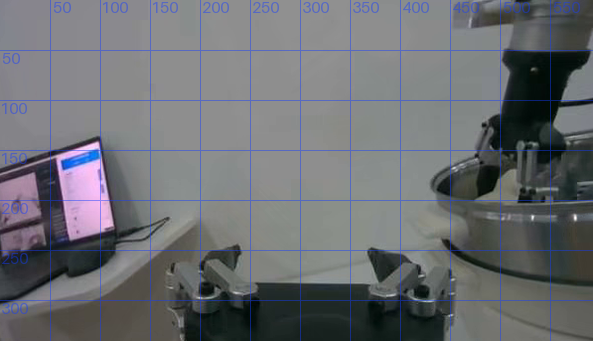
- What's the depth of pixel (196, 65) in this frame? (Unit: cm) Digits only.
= 73.7
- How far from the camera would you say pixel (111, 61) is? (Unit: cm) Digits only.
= 76.1
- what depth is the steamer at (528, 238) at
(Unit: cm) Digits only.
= 28.2
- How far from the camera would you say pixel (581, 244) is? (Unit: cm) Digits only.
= 25.9
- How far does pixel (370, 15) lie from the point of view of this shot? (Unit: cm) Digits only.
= 66.9
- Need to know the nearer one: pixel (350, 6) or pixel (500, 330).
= pixel (500, 330)
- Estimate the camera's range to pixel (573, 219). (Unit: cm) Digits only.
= 25.8
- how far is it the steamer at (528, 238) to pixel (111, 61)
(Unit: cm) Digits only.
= 85.8
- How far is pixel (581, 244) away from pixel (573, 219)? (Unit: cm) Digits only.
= 2.1
